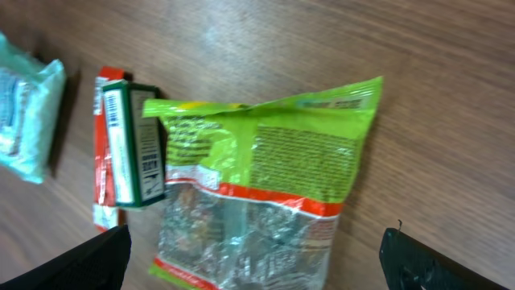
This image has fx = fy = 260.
* **gripper-frame offset to the teal wipes pack seen at (33,80):** left by 8 in, up by 1 in, forward by 6 in
* **in-plane offset from the gripper's centerline to the barcode seen at (111,112):** left by 4 in, up by 1 in
* **approach-axis distance from the jaw tips to the barcode seen at (111,112):** 4 in
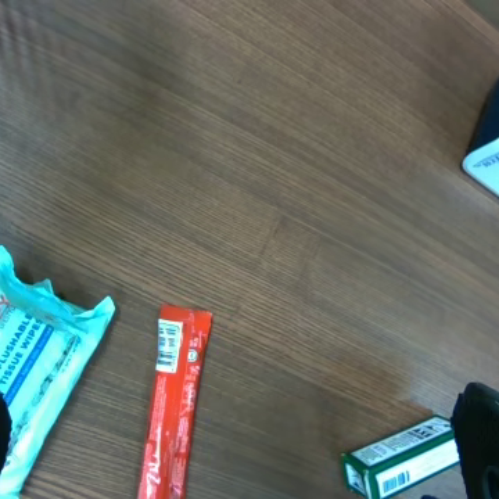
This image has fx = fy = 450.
* **gripper-frame offset to the green box seen at (406,458):** right by 5 in, down by 8 in, forward by 6 in
* **approach-axis distance from the jaw tips to the red stick packet seen at (185,325):** 7 in
